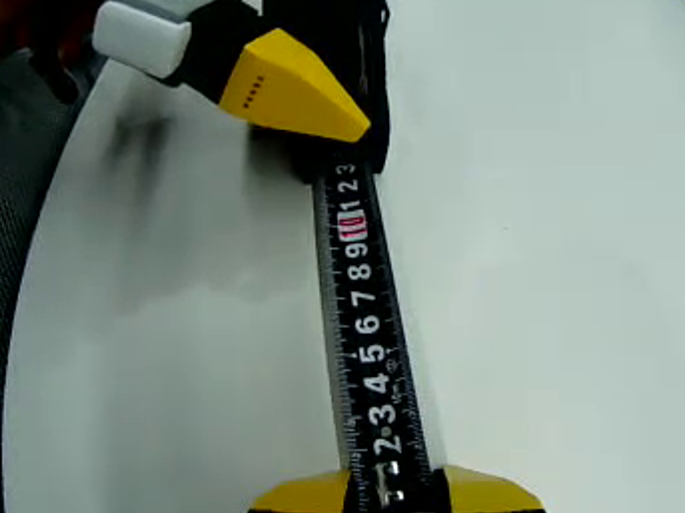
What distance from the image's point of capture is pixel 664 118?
0.606 feet

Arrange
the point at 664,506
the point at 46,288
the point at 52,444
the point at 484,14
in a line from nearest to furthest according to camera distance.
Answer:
the point at 664,506
the point at 52,444
the point at 46,288
the point at 484,14

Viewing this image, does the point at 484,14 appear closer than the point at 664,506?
No

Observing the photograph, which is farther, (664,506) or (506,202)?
(506,202)

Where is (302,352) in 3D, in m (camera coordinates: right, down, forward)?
(-0.014, 0.034, 0.146)

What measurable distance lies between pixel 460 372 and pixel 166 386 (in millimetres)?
108

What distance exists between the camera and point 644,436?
4.41 inches

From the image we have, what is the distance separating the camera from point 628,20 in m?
0.24

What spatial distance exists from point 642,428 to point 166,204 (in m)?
0.22

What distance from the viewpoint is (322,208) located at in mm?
158

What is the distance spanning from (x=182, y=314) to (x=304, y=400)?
6.1 centimetres

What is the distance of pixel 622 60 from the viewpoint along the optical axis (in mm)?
213

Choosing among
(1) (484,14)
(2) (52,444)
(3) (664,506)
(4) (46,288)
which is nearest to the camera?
(3) (664,506)

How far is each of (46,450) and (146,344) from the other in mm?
72

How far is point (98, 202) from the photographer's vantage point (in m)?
0.20

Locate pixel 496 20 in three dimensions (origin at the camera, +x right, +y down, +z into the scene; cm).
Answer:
(10.0, -16.1, 24.2)

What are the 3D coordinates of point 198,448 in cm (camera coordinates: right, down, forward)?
(-5.2, 6.7, 13.3)

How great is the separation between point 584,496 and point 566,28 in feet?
0.92

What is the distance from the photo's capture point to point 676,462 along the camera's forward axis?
10.4 centimetres

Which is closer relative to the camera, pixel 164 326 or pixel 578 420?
pixel 578 420

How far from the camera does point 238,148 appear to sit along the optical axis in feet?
0.66

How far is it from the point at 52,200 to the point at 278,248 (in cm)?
15.8

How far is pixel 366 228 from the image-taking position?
0.493 feet
